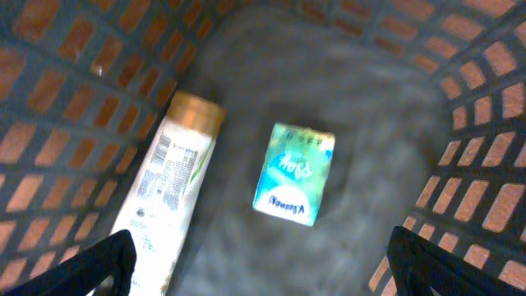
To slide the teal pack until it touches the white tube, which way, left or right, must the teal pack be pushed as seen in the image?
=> left
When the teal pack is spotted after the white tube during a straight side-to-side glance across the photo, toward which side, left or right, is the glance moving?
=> right
